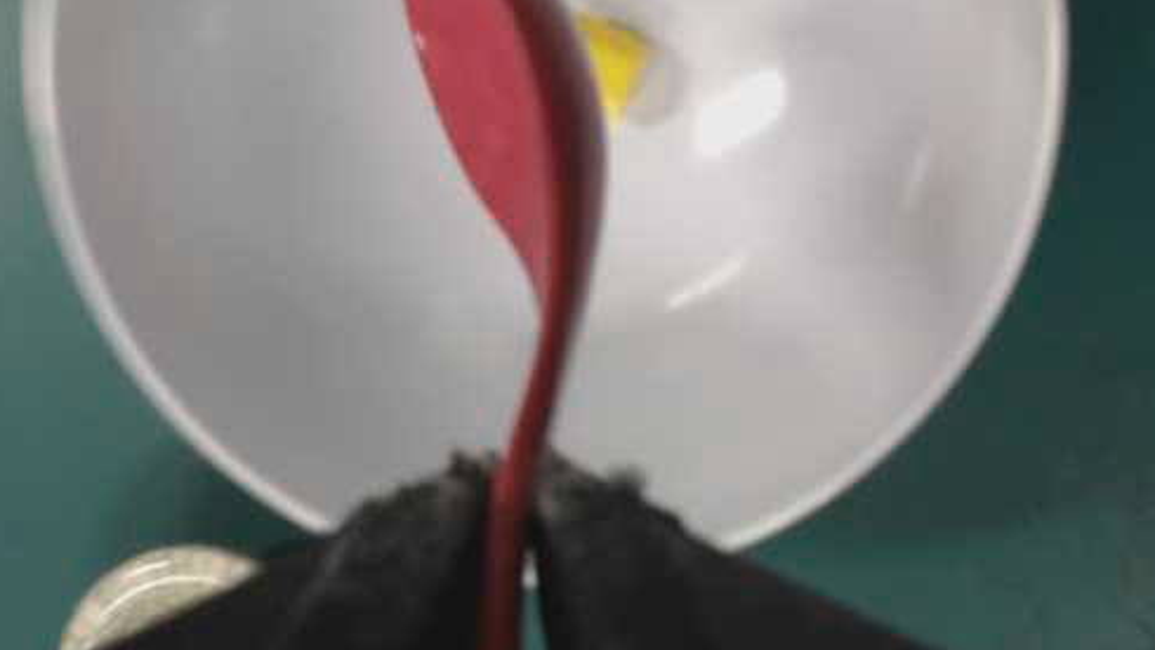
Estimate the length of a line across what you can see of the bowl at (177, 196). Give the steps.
Real size ~ 15.2 cm
Edges: (45, 195), (1045, 195)
Size in the image = 1045 - 45 = 1000 px
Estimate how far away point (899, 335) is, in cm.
23.5
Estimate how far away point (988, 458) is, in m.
0.290
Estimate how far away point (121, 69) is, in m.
0.249
